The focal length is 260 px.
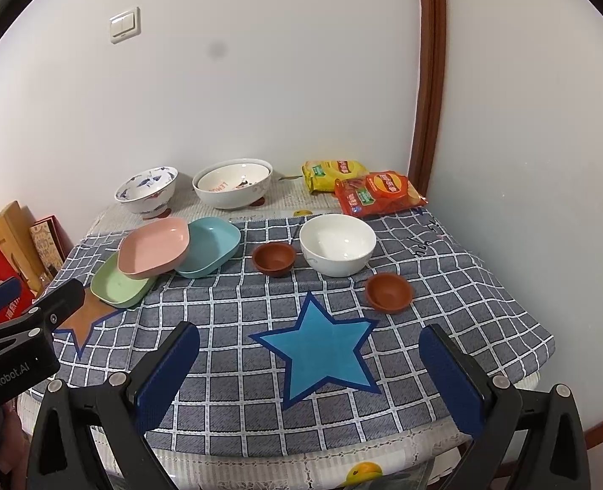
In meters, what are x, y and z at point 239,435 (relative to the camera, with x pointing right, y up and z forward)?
(-0.071, -0.210, 0.227)

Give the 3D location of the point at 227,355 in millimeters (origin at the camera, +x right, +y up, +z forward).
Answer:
(-98, -144, 309)

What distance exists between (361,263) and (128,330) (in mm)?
377

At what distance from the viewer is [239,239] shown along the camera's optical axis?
450 millimetres

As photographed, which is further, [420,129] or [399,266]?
[420,129]

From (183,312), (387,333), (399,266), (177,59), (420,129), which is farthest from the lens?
(420,129)

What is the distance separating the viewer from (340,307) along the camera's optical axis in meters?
0.369

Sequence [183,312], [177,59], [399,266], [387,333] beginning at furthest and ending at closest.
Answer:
[177,59], [399,266], [183,312], [387,333]

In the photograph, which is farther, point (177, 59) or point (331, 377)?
point (177, 59)

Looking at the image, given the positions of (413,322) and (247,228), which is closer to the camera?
(413,322)

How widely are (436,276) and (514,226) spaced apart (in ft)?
0.782

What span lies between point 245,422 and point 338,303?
21.3 cm

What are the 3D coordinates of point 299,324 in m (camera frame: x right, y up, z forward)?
(-0.004, -0.110, 0.349)

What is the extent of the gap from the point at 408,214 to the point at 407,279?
21.2 centimetres

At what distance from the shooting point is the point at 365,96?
2.019ft

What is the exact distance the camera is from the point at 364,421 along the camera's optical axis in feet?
0.777

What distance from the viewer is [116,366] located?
0.902 ft

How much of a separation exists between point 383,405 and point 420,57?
814 millimetres

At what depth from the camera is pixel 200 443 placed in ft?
0.699

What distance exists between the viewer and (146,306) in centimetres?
36.2

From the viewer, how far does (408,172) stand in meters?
0.767

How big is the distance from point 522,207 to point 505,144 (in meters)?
0.141

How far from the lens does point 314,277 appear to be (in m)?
0.421
